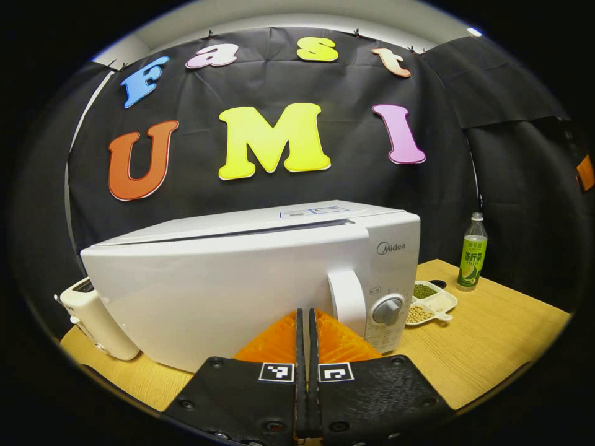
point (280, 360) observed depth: 7.8 centimetres.
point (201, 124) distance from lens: 51.1 centimetres.
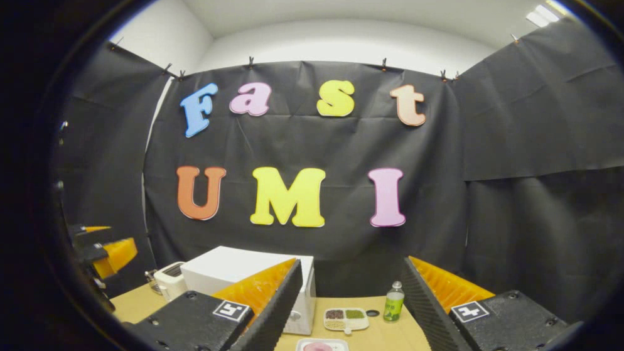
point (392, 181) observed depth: 90.8 centimetres.
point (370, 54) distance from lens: 107.6 centimetres.
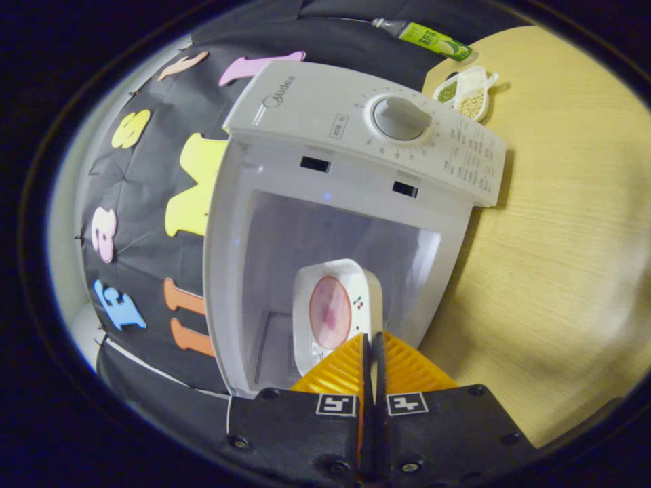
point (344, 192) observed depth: 16.4 centimetres.
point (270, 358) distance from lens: 28.3 centimetres.
